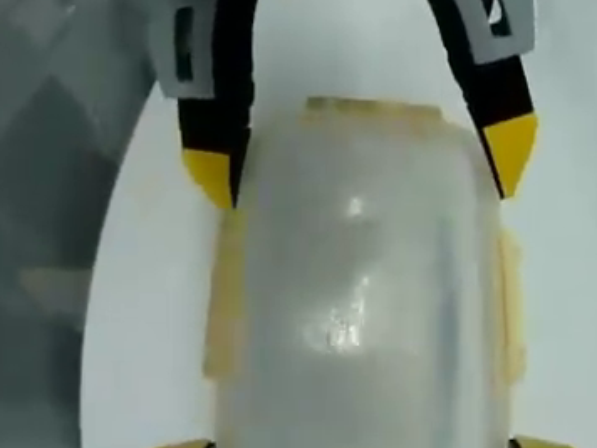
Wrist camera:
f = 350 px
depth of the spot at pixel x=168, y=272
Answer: 0.209 meters.
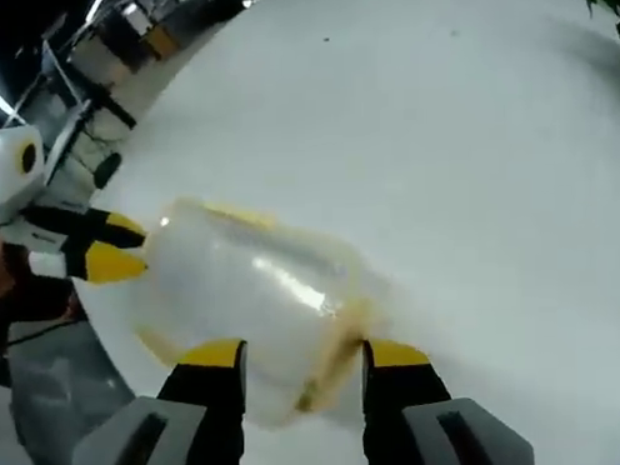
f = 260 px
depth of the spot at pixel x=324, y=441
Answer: 0.154 meters.
